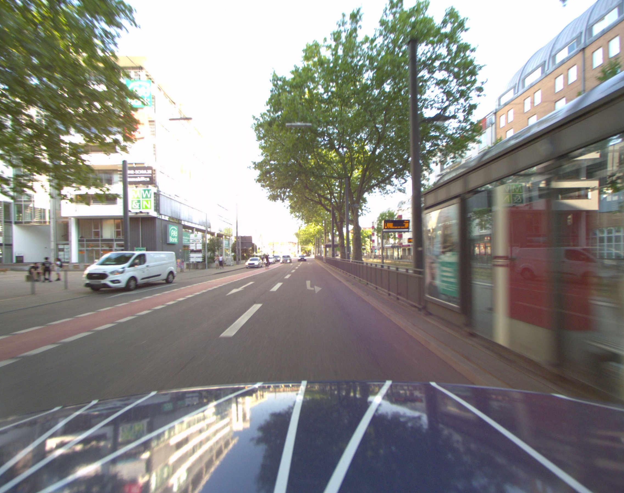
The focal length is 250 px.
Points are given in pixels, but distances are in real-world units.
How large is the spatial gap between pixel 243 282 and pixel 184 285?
3.44 meters

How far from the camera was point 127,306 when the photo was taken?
8790 mm

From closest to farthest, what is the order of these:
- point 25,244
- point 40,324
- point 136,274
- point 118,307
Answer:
point 40,324 → point 118,307 → point 136,274 → point 25,244

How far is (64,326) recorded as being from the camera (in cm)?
625

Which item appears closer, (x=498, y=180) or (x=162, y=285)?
(x=498, y=180)

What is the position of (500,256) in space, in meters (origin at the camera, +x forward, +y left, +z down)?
(3.30, -2.40, 0.14)

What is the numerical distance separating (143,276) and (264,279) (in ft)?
23.7

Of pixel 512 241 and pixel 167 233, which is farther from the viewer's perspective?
pixel 167 233

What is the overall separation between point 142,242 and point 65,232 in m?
15.1

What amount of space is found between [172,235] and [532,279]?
3911 cm

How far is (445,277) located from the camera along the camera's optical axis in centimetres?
446

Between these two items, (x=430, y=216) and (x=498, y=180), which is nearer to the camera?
(x=498, y=180)

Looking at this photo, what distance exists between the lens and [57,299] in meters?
10.1

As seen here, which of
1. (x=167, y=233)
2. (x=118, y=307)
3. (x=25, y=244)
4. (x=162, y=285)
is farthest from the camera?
(x=25, y=244)

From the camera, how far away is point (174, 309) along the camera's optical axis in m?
8.07

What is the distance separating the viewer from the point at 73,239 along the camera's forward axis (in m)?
31.1

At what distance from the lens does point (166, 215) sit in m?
33.7

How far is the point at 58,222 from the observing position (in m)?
34.3

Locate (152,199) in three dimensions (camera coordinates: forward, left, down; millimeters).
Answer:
(30626, 19900, -5803)

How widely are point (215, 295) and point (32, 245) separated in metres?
48.2

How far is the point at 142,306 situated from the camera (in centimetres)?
861

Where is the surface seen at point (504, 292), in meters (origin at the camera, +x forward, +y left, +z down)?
(3.23, -2.41, 0.58)

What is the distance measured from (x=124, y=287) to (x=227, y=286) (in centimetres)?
475
